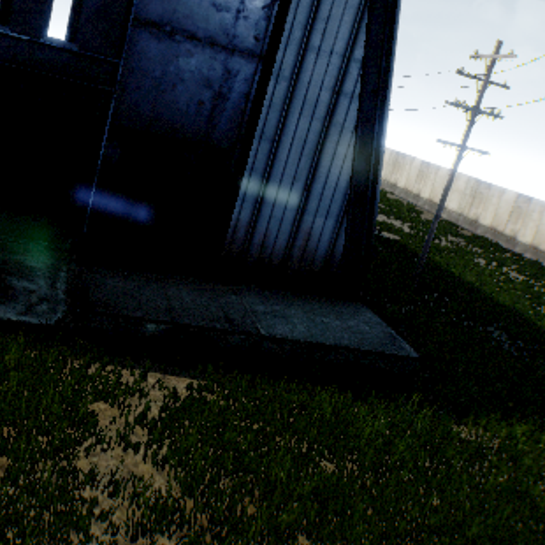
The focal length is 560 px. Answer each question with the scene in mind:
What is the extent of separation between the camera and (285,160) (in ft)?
50.7

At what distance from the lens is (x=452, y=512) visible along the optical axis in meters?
10.2

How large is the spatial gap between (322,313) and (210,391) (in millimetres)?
5164

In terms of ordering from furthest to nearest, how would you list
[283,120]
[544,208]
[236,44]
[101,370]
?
[544,208] → [283,120] → [236,44] → [101,370]

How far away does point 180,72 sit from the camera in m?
13.6

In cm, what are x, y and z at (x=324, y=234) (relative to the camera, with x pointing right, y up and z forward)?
(141, 121, 1671)

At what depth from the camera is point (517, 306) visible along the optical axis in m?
24.4

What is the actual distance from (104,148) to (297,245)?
6192 millimetres

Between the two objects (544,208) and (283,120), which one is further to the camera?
(544,208)

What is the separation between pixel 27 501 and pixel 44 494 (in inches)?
15.5

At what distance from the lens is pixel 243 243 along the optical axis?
1600 centimetres

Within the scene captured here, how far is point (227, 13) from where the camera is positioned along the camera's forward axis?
527 inches

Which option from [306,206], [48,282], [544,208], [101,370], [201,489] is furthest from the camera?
[544,208]

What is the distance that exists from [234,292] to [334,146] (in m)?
4.93

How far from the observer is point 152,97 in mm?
13607

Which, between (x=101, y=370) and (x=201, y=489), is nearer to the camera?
(x=201, y=489)

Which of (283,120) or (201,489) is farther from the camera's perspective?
(283,120)

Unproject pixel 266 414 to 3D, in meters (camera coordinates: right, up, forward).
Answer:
(-0.20, -2.52, 10.89)

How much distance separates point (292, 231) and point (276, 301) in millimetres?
2167

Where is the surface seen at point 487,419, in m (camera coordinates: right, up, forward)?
(4.68, -3.13, 13.88)

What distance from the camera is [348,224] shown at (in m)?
16.7

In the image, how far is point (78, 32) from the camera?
485 inches

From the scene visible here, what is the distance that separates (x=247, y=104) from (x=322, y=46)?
253cm
